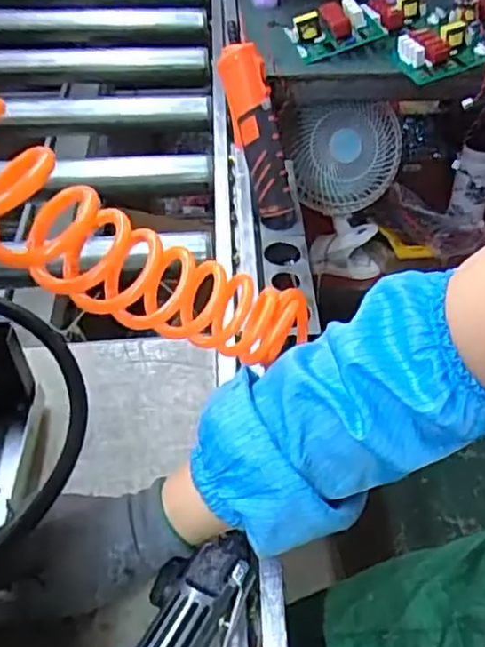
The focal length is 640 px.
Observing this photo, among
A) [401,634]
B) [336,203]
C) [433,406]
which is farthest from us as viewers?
[336,203]

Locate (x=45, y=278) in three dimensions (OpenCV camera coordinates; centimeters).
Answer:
(-10.4, -2.4, 36.7)

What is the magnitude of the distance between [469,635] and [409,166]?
1.030m

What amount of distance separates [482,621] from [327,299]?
0.779m

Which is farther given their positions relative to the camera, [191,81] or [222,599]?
[191,81]

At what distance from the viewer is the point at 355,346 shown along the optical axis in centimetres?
35.8

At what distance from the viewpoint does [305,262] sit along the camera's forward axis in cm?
68.4

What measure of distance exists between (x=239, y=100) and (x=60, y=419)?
363mm

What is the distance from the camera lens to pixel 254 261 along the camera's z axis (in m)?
0.634

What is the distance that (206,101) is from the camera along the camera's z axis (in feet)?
2.865

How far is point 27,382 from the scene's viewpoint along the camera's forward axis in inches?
19.78

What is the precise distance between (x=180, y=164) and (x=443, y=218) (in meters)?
0.543

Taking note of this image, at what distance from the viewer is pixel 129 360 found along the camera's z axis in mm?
570

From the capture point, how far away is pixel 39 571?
1.272 ft

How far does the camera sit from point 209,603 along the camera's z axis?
1.281 feet

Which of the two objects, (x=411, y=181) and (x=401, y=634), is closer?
(x=401, y=634)

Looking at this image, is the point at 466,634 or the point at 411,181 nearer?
the point at 466,634

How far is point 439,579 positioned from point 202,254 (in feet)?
1.300

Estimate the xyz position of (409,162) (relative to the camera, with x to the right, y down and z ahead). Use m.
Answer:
(0.350, -0.336, 1.306)

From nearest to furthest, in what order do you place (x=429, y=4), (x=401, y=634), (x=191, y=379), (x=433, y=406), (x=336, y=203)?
(x=433, y=406), (x=401, y=634), (x=191, y=379), (x=429, y=4), (x=336, y=203)

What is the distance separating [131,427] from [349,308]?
2.312ft

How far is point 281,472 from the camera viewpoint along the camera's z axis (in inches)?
14.50

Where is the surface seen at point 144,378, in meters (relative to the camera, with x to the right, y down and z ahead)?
(-0.079, 0.046, 0.558)
